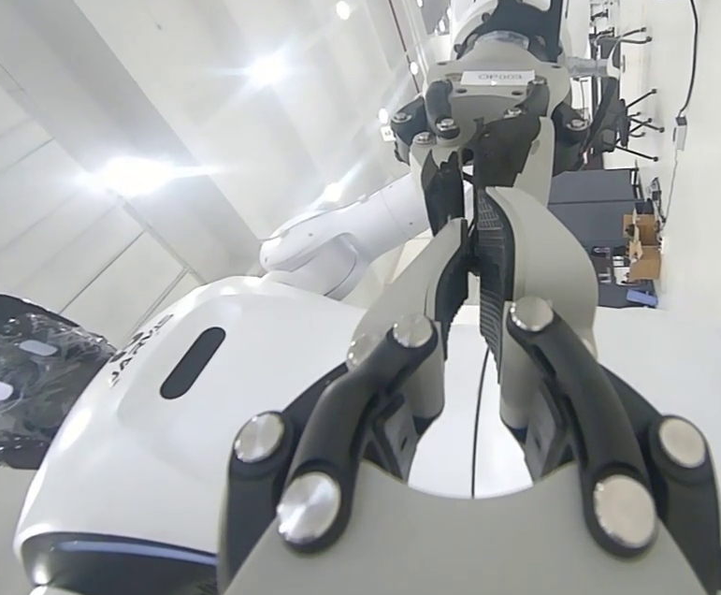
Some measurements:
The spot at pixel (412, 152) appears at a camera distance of 17.6 centimetres.
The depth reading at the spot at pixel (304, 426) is 8.5 centimetres.
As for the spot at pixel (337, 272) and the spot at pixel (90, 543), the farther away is the spot at pixel (337, 272).
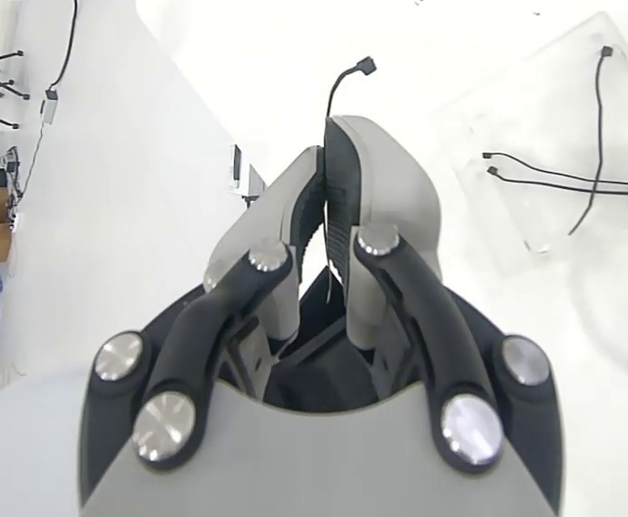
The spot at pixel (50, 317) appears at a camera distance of 338.6 centimetres.
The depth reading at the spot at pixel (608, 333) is 21.2 centimetres.
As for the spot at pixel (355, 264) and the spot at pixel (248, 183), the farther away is the spot at pixel (248, 183).
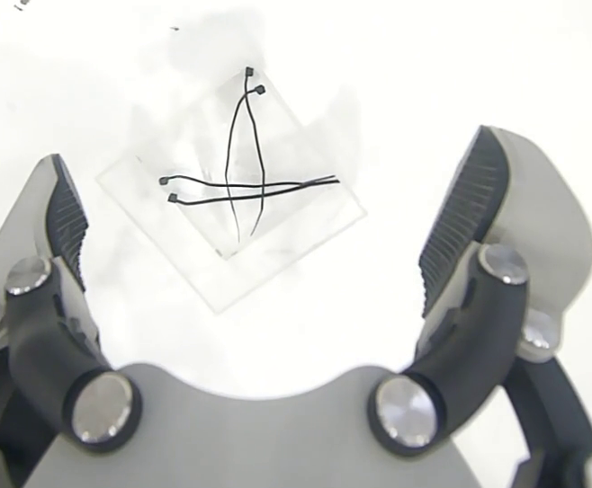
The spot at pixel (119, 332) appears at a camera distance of 26.8 centimetres.
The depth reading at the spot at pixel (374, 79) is 20.1 centimetres.
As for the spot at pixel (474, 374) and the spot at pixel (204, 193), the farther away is the spot at pixel (204, 193).
